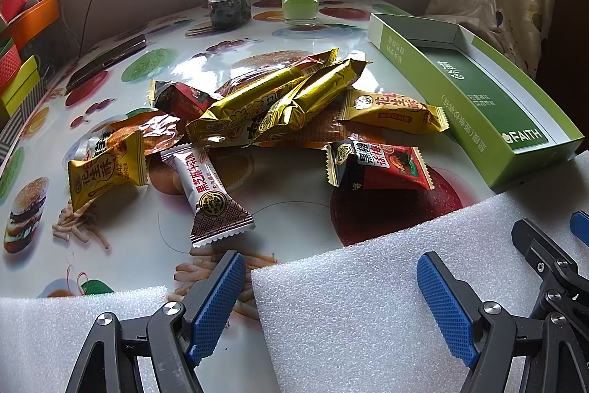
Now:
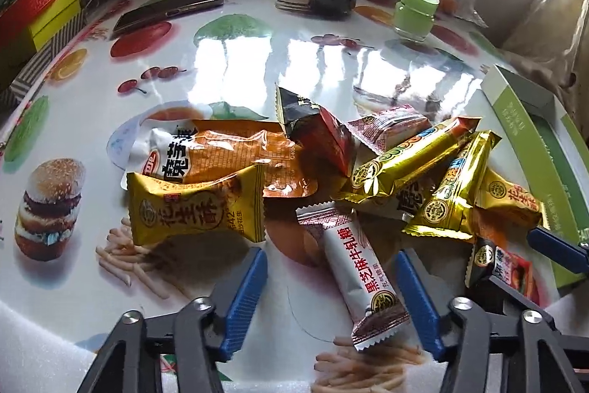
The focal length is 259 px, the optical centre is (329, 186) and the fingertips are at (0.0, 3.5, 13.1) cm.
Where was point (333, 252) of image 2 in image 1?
[180, 173]
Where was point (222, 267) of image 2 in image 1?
[122, 210]
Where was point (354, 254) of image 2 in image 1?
[192, 168]
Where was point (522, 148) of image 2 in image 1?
[409, 70]
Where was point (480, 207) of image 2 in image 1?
[343, 120]
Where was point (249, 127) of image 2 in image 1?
[145, 117]
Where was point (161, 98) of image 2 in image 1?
[98, 121]
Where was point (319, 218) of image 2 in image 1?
[173, 153]
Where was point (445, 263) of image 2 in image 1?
[304, 174]
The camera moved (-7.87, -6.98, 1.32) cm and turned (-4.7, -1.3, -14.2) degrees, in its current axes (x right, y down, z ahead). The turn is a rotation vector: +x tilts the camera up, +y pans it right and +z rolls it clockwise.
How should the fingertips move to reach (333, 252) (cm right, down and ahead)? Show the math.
Match in image 1: (180, 173)
Lens distortion: too large to triangulate
Depth by eye: about 11.7 cm
Right of the camera = (x - centre x) * depth / focal length = (333 - 329) * 11.7 / 259 = 0.2 cm
Down from the camera = (y - centre y) * depth / focal length = (252 - 186) * 11.7 / 259 = 3.0 cm
Offset = (right, down, depth) - fingertips = (0.2, 3.0, 11.7) - (0.0, 3.5, 13.1) = (0.2, -0.5, -1.4) cm
Would the fingertips close on that exact spot? yes
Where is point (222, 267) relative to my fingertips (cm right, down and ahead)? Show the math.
Match in image 1: (122, 210)
Lens distortion: too large to triangulate
Depth by eye: about 11.9 cm
Right of the camera: about -5.4 cm
Down from the camera: about 4.1 cm
Offset = (right, down, depth) - fingertips = (-5.4, 4.1, 11.9) - (0.0, 3.5, 13.1) = (-5.4, 0.6, -1.2) cm
Would the fingertips close on that exact spot? no
